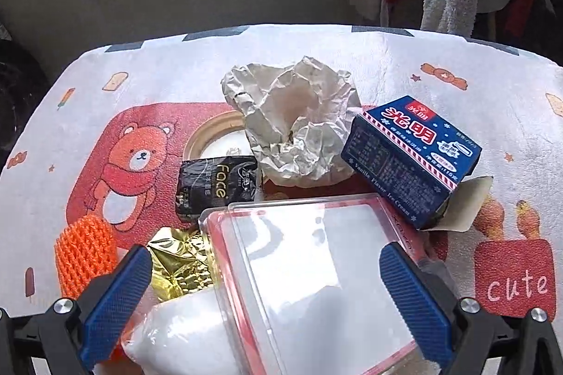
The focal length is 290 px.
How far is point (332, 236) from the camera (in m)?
0.140
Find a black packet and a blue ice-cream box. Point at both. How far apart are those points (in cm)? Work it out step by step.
Black packet: at (211, 181), depth ~ 20.6 cm
Blue ice-cream box: at (417, 158), depth ~ 15.8 cm
Gap in the image plane ~ 13.4 cm
Depth gap = 20.6 - 15.8 = 4.8 cm
Straight-line distance = sqrt(gap in the image plane**2 + depth gap**2) = sqrt(13.4**2 + 4.8**2) = 14.2 cm
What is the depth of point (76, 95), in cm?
39.1
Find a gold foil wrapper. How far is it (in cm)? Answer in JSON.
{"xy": [180, 271], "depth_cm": 18.0}
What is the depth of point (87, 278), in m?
0.166
